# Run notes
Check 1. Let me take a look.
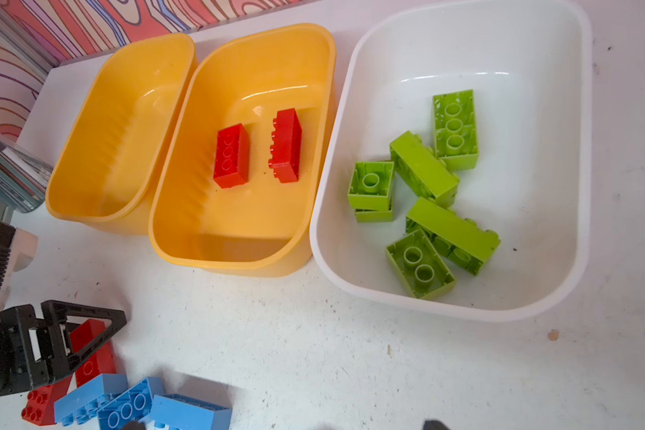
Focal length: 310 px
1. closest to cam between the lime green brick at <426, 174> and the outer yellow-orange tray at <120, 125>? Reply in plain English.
From the camera's viewpoint, the closer of the lime green brick at <426, 174> and the outer yellow-orange tray at <120, 125> is the lime green brick.
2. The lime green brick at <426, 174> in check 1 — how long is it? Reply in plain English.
Tip to tip, the lime green brick at <426, 174> in check 1 measures about 3 inches.
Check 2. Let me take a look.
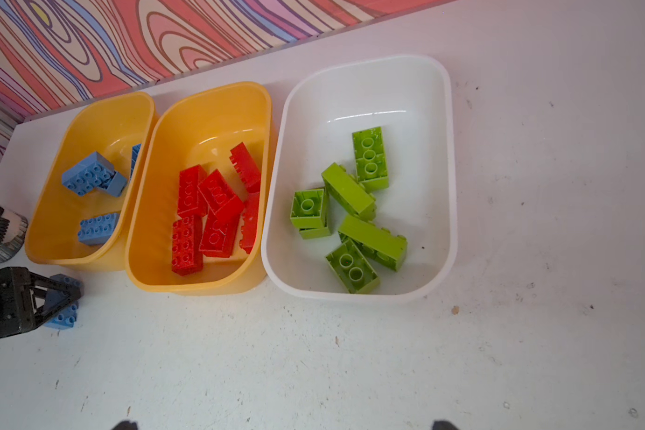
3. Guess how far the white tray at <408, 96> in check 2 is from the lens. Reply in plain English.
Along the camera's viewing axis, the white tray at <408, 96> in check 2 is 14 inches out.
